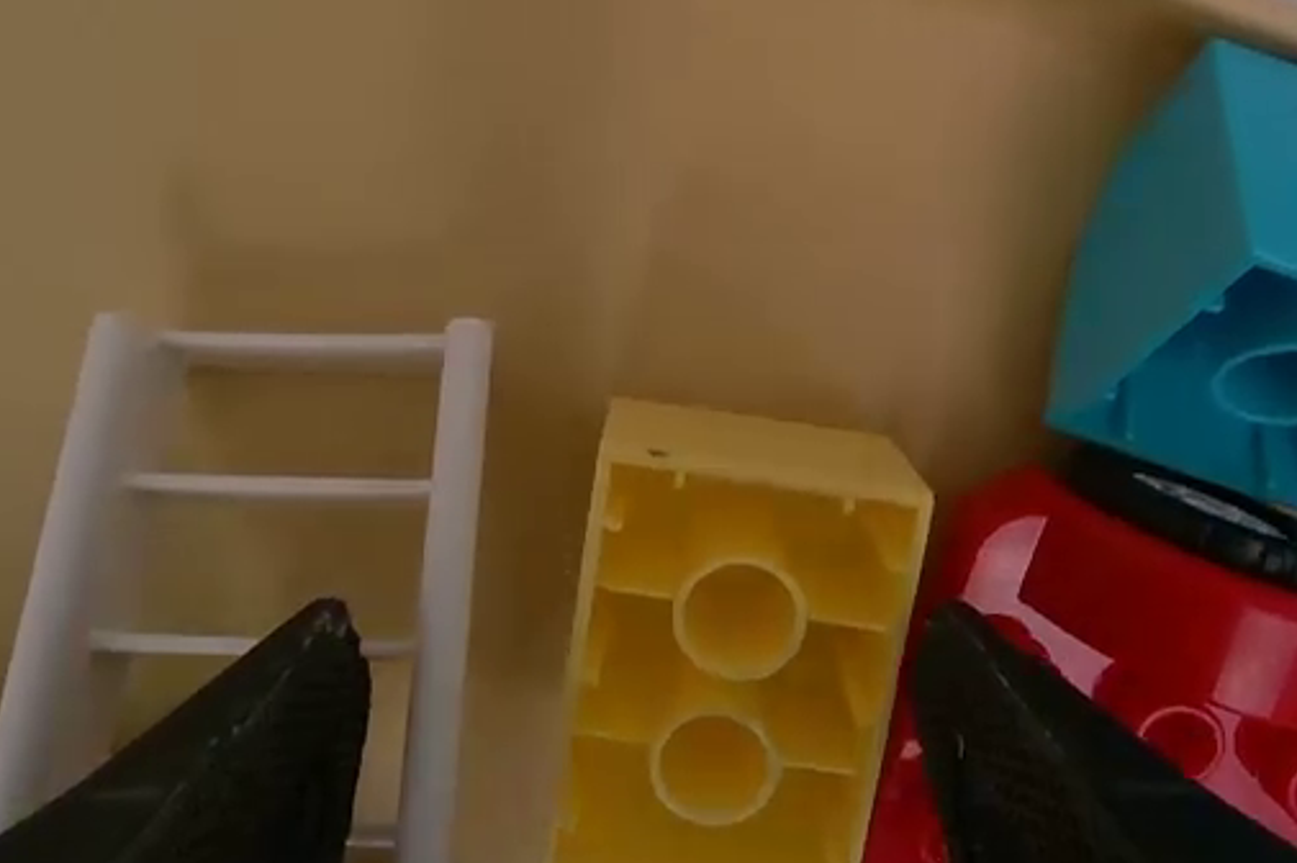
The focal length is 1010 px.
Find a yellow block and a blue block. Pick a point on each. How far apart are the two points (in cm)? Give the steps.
Yellow block: at (753, 543), depth ≈ 9.7 cm
Blue block: at (1244, 337), depth ≈ 9.5 cm
Offset in the image plane ≈ 5.1 cm
Depth offset = 9.7 - 9.5 = 0.2 cm
Straight-line distance = √(offset in the image plane² + depth offset²) = √(5.1² + 0.2²) = 5.1 cm
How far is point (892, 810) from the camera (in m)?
0.11
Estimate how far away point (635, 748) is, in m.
0.10
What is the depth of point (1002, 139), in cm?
11.2
